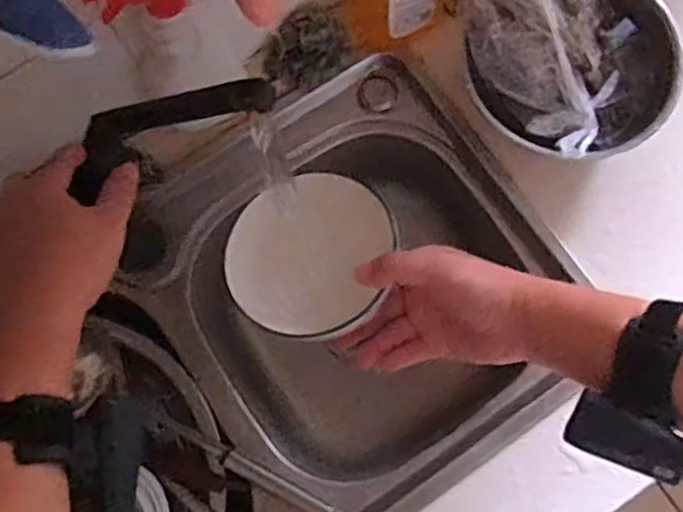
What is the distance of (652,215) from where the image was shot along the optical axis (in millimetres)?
714

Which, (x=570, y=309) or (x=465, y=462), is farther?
(x=465, y=462)

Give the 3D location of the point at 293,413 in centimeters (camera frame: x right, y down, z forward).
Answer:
(-5.2, 17.3, 80.7)

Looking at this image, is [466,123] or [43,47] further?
[466,123]

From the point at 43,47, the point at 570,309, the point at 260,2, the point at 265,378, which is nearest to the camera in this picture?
the point at 43,47

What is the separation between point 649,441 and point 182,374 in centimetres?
43.3

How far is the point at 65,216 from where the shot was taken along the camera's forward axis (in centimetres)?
45.6

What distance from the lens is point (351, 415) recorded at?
810 millimetres

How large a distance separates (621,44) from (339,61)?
0.28m

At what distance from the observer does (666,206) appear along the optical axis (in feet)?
2.36

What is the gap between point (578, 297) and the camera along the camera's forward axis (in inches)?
18.20

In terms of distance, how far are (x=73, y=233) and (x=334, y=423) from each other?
43.8cm

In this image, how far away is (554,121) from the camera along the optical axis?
66.2cm

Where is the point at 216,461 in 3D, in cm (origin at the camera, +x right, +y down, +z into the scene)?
(-11.5, 18.9, 68.1)

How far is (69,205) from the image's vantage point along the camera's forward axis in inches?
18.15

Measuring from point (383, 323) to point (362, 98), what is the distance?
0.30 metres

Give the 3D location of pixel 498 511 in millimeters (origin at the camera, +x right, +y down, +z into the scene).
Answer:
(141, 228, 654)

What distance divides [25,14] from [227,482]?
45.9 cm

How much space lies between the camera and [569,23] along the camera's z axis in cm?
64.8

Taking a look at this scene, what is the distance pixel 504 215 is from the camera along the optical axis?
71.2 cm

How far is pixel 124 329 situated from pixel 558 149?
1.448 feet

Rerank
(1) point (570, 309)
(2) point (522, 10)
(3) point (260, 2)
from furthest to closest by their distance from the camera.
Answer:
(2) point (522, 10) → (3) point (260, 2) → (1) point (570, 309)

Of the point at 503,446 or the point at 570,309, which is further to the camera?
the point at 503,446
